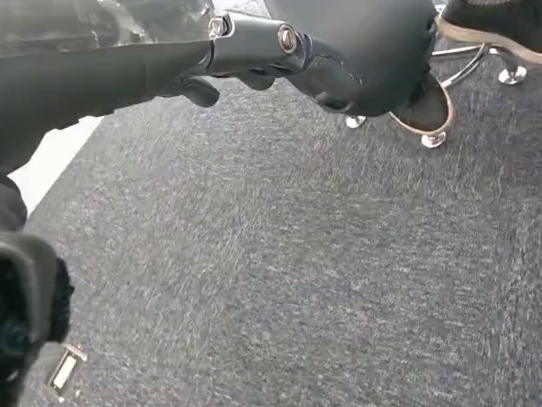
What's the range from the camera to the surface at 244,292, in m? 0.783 m.
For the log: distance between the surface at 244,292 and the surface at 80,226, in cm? 82.0 cm.
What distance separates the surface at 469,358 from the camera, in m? 0.519 m.
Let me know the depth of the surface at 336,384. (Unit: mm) 587 mm.
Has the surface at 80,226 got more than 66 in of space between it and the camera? No.
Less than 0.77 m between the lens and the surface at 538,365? Yes.
